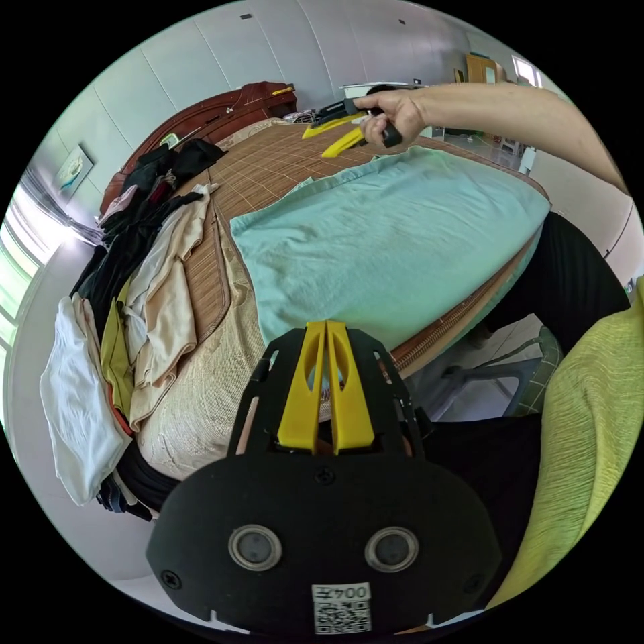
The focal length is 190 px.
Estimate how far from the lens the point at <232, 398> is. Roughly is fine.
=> about 23 centimetres
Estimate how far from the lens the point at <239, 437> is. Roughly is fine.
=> about 6 centimetres
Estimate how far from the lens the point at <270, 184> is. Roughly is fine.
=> about 57 centimetres
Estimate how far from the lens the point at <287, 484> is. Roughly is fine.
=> about 4 centimetres
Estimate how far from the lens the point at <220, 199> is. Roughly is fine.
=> about 63 centimetres
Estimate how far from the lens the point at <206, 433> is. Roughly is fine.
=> about 23 centimetres
